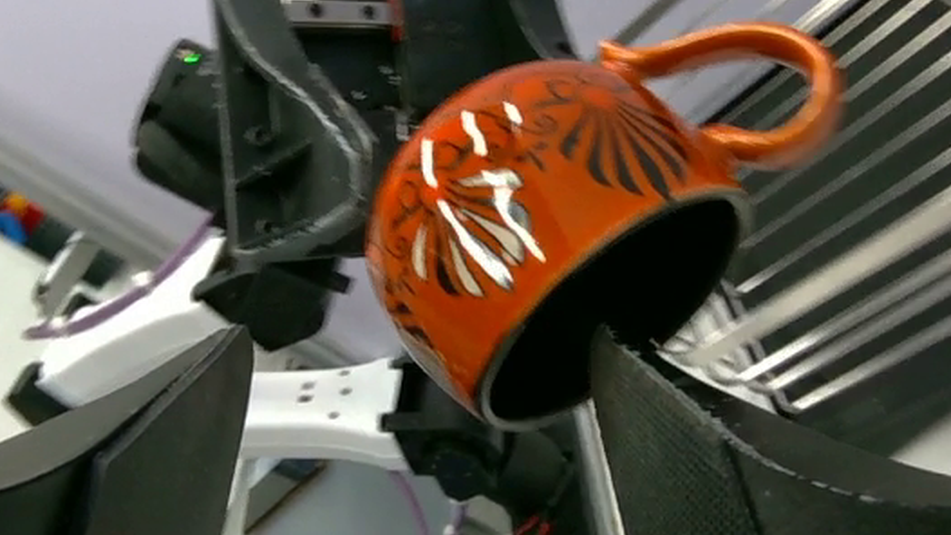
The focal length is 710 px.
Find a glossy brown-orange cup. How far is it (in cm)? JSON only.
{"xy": [550, 208], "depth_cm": 12.6}
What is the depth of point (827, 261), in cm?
39.1
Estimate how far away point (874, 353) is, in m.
0.336
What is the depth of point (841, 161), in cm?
42.3
